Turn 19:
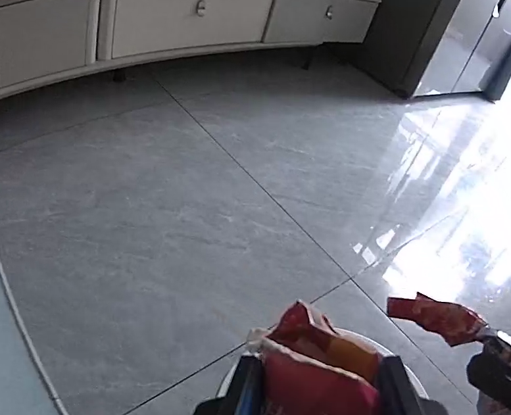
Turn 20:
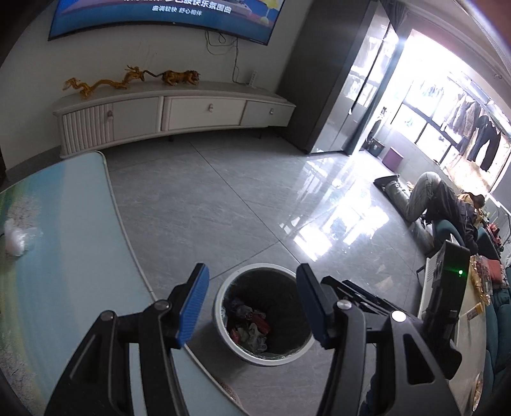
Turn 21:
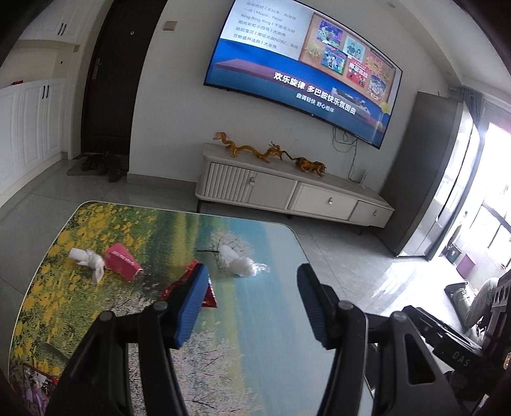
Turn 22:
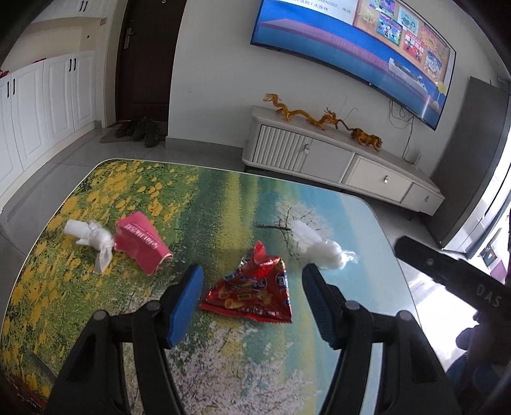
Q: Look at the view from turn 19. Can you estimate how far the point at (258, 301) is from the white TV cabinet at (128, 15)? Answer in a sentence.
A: distance from the white TV cabinet at (128, 15) to the point at (258, 301) is roughly 0.865 meters
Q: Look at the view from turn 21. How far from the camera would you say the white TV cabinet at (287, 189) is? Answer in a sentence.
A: Looking through the camera, the white TV cabinet at (287, 189) is about 1.294 meters away.
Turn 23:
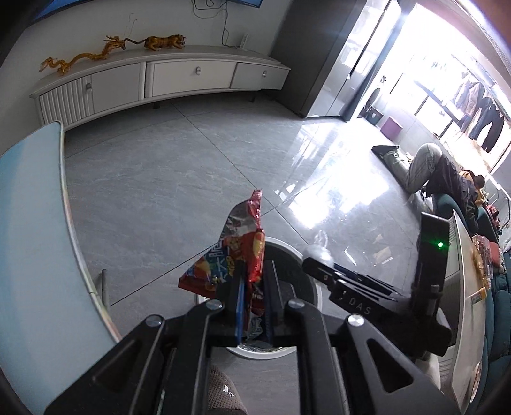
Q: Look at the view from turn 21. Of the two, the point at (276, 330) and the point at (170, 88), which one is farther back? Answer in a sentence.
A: Measured from the camera, the farther of the point at (276, 330) and the point at (170, 88) is the point at (170, 88).
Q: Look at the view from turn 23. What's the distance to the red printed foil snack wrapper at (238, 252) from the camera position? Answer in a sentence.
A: The scene depth at the red printed foil snack wrapper at (238, 252) is 0.122 meters.
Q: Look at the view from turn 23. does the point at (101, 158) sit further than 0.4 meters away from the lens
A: yes
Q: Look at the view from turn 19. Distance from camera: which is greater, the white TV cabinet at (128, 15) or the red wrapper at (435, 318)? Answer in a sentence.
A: Of the white TV cabinet at (128, 15) and the red wrapper at (435, 318), the one sitting further away is the white TV cabinet.
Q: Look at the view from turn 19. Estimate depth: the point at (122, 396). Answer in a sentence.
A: The distance from the camera to the point at (122, 396) is 0.577 meters.
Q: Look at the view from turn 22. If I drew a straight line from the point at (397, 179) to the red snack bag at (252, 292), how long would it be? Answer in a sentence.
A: In the real scene, the point at (397, 179) and the red snack bag at (252, 292) are separated by 1.421 meters, point to point.
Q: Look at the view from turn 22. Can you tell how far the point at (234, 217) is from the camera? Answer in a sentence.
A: The point at (234, 217) has a depth from the camera of 0.268 meters.
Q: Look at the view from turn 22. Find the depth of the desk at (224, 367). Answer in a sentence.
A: Looking through the camera, the desk at (224, 367) is about 0.130 meters away.
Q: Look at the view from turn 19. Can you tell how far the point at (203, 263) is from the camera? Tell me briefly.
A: The scene depth at the point at (203, 263) is 0.811 meters.
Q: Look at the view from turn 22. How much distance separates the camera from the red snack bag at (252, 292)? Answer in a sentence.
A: The red snack bag at (252, 292) lies at roughly 0.176 meters from the camera.
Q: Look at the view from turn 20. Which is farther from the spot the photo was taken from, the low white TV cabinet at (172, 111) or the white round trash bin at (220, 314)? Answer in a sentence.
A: Looking at the low white TV cabinet at (172, 111) and the white round trash bin at (220, 314), the one further back is the low white TV cabinet.
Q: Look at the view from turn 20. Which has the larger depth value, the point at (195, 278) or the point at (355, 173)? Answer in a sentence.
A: Of the point at (195, 278) and the point at (355, 173), the camera is farther from the point at (355, 173).
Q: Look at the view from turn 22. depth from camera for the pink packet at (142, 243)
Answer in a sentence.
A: In camera coordinates, the pink packet at (142, 243) has a depth of 0.172 meters.
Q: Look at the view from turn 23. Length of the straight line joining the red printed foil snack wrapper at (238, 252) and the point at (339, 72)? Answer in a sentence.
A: The segment joining the red printed foil snack wrapper at (238, 252) and the point at (339, 72) has a length of 1.810 meters.
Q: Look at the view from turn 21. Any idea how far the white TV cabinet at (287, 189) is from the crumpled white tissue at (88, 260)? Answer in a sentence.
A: The real-world distance between the white TV cabinet at (287, 189) and the crumpled white tissue at (88, 260) is approximately 1.202 meters.
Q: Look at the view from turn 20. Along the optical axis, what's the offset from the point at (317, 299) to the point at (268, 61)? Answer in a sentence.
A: The camera's distance to the point at (268, 61) is greater than its distance to the point at (317, 299) by 1.260 meters.
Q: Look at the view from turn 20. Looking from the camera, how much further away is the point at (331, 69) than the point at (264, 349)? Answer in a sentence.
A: Taking the point at (264, 349) as the reference, the point at (331, 69) is farther away by 0.734 meters.
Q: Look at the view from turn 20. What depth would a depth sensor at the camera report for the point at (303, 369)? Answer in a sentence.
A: The range from the camera to the point at (303, 369) is 0.512 meters.
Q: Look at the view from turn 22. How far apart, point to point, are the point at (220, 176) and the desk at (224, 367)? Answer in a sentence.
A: The straight-line distance between the point at (220, 176) and the desk at (224, 367) is 0.288 meters.
